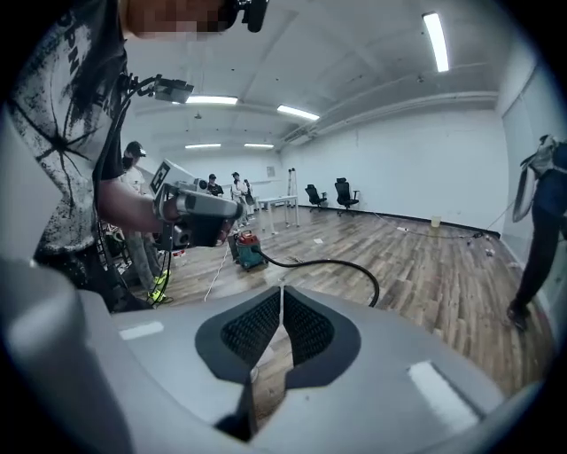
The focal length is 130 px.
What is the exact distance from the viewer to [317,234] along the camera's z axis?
2.472 metres

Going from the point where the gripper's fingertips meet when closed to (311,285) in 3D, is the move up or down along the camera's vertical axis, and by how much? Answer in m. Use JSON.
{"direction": "down", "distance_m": 0.533}

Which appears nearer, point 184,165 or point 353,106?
point 353,106

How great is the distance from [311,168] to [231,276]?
16.054 feet

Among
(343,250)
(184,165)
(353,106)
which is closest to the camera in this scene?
(343,250)

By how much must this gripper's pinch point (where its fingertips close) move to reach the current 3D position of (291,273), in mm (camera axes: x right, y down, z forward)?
(98, 492, 1320)

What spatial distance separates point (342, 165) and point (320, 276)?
3.868 meters

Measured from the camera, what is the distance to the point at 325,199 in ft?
15.360

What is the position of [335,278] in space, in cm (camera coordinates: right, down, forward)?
(52.9, 55.4, 125.1)

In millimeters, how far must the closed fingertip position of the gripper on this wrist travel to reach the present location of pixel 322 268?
1490

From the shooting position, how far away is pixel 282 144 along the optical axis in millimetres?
5368

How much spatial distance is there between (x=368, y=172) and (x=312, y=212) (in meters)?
2.155

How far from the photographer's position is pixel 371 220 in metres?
2.982

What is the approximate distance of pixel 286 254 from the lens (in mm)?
1866

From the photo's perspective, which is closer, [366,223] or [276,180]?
[366,223]

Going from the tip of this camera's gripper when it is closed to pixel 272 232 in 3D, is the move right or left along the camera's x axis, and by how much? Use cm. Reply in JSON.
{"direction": "left", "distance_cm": 20.6}

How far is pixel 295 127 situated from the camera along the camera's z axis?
4.519 m

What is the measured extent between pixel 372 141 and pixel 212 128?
499.4cm

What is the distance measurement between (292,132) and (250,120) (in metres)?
1.535

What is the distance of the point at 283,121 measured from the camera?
410.7cm

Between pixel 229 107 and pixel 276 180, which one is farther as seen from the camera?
pixel 276 180

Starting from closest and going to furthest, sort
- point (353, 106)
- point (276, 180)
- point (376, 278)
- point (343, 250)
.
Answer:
point (376, 278) < point (343, 250) < point (353, 106) < point (276, 180)

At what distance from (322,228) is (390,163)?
248.3 cm

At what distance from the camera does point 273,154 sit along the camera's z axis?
575.1 cm

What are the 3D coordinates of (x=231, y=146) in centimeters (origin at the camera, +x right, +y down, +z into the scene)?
(-202.0, -305.6, 474.1)

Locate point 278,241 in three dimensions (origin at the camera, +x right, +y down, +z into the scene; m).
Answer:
(-0.071, 0.309, 2.325)

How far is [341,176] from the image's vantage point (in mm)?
4065
